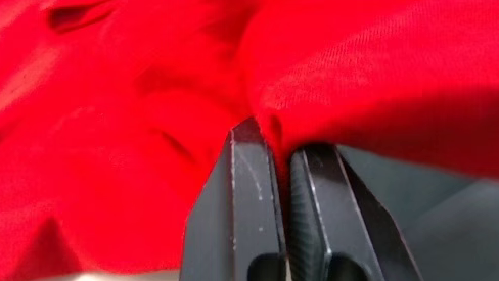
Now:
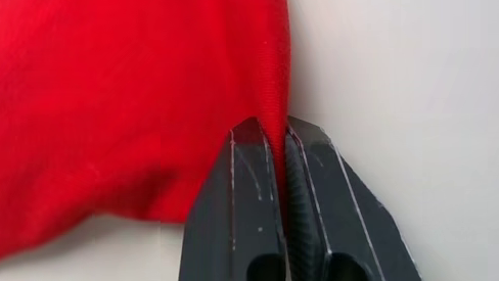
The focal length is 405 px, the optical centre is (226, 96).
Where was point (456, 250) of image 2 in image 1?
out of view
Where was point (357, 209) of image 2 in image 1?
on the gripper
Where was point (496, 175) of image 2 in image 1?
out of view
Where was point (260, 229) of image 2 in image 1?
on the gripper
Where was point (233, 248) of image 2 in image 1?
on the gripper
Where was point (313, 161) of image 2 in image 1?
on the gripper
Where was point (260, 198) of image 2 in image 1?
on the gripper
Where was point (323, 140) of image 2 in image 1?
on the gripper
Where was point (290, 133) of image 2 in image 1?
on the gripper
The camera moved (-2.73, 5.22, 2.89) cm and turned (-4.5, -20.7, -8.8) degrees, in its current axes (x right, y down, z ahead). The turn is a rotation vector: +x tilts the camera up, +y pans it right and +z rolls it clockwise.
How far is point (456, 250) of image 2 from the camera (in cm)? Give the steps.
Match in image 1: out of view, so can't triangulate
Depth by eye ≈ 8.1 cm
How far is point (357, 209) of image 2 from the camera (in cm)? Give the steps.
Match in image 1: it moves with the camera, so can't triangulate
Depth by eye ≈ 6.4 cm
